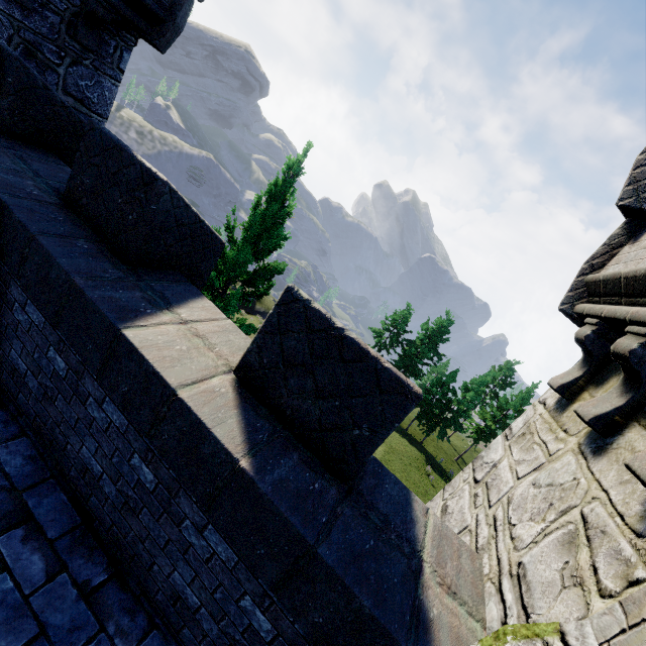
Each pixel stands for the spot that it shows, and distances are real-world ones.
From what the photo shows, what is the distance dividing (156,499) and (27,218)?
282 centimetres

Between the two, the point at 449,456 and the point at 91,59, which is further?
the point at 449,456

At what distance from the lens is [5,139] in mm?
4180

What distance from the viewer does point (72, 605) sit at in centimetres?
239

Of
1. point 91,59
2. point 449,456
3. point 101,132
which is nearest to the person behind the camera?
point 101,132

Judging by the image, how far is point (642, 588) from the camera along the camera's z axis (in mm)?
1492

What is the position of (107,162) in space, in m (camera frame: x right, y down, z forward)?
(-2.24, -1.67, 3.36)

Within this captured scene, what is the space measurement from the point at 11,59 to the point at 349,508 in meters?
6.23

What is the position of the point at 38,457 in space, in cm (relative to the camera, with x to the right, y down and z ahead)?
(-267, 127, 304)

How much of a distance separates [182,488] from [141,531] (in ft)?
2.18

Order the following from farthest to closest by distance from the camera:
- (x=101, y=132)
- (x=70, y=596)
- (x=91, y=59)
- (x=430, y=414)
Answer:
(x=430, y=414)
(x=91, y=59)
(x=101, y=132)
(x=70, y=596)

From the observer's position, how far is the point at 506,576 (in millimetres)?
2393

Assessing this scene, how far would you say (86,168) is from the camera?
3498mm

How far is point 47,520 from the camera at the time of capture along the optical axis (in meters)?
2.70

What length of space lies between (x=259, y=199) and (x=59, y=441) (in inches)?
337

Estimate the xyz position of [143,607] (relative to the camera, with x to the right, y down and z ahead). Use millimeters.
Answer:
(-1456, 2309, 2625)

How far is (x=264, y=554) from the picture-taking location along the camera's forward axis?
2.12 m

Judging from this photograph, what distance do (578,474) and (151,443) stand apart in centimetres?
332

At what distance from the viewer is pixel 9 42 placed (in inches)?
217

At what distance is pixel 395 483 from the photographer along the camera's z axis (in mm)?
2943

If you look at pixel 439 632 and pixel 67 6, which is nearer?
pixel 439 632

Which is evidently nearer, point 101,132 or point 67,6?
point 101,132

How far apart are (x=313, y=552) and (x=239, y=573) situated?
2.15 ft
